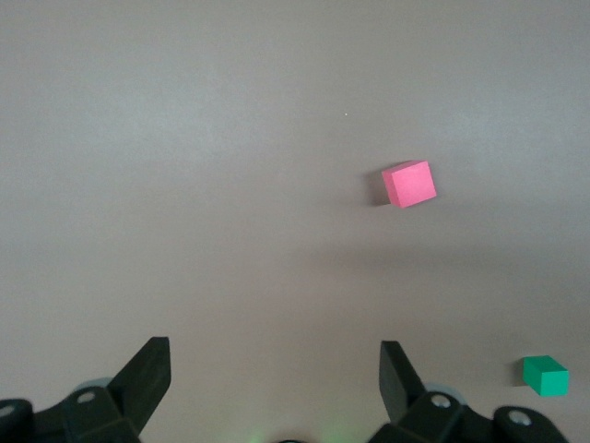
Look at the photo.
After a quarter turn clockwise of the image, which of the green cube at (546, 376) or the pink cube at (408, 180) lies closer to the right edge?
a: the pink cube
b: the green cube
a
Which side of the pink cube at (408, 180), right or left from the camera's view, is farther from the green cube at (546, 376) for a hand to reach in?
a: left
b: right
a
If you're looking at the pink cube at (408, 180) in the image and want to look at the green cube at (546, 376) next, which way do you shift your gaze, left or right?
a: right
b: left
a
